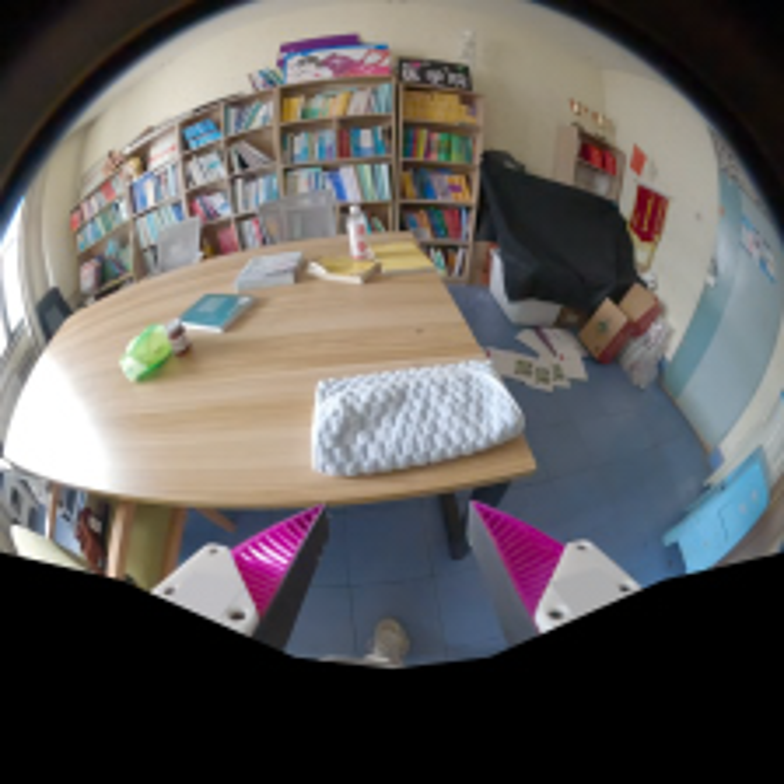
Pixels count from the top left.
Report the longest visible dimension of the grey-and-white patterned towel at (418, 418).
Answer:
34.1 cm
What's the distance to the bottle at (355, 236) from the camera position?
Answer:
93.9 cm
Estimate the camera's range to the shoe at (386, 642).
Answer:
66.6 cm
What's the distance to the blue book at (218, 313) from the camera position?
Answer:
78.7 cm
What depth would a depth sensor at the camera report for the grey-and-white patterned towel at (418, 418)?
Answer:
49.9 cm
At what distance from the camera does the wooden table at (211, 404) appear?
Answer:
56.6 cm
